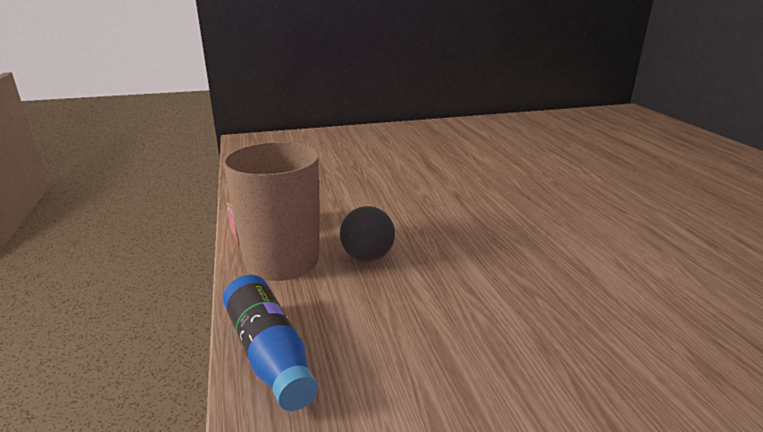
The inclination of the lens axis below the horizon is 27 deg.
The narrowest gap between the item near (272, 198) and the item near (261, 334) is 4.2 cm.
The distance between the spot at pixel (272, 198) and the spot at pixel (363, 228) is 10.1 cm.
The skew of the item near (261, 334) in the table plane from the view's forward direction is 29 deg.
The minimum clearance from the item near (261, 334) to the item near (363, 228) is 9.8 cm.
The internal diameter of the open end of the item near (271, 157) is 9.0 cm.
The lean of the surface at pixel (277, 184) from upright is 1 deg.
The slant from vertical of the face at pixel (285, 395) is 1 deg.
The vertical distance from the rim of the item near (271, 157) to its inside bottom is 11.9 cm.
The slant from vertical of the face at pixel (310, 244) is 5 deg.
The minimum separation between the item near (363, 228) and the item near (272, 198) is 2.2 cm.
